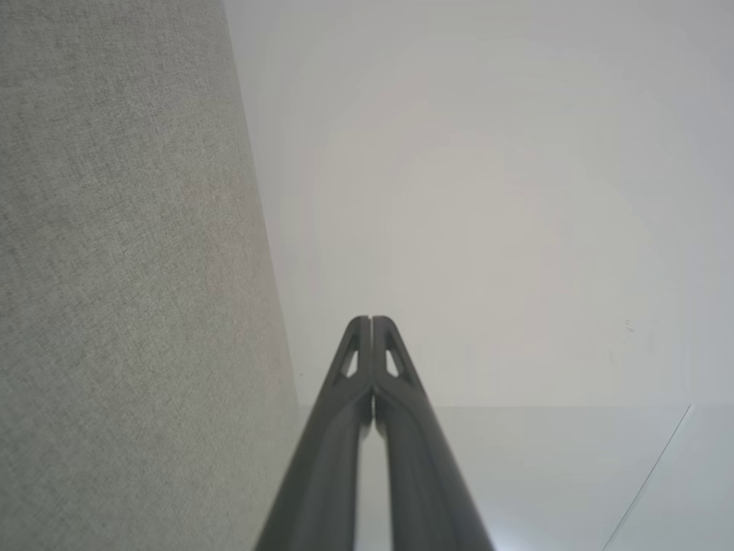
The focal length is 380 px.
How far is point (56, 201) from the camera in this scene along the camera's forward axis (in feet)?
0.49

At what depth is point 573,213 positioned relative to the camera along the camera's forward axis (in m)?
0.54

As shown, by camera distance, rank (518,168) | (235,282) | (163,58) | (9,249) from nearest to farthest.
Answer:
(9,249) → (163,58) → (235,282) → (518,168)

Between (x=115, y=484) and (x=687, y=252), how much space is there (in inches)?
28.19

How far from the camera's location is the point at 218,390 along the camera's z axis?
27.9 centimetres

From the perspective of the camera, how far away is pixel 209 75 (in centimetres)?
27.4

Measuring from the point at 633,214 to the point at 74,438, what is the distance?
64.6cm

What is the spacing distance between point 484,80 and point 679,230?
36.3 centimetres

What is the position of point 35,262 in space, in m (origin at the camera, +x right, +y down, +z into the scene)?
(-0.127, -0.005, 0.143)

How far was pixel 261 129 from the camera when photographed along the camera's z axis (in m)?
0.53

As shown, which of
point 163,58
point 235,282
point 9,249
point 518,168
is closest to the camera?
point 9,249

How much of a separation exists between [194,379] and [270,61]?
42.1cm

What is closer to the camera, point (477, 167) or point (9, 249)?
point (9, 249)

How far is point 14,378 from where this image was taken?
0.447 feet

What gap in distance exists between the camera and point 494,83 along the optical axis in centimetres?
46.5

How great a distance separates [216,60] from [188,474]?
0.972 ft

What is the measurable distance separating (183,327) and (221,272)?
0.06m

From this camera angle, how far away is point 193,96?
0.829 ft

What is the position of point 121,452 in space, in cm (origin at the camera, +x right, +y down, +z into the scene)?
(-12.1, 8.7, 18.6)

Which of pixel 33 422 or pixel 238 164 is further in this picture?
pixel 238 164

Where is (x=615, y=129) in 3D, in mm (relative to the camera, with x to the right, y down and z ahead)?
(324, -190, 469)

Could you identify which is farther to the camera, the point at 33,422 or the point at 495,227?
the point at 495,227

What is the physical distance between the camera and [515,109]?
0.48m
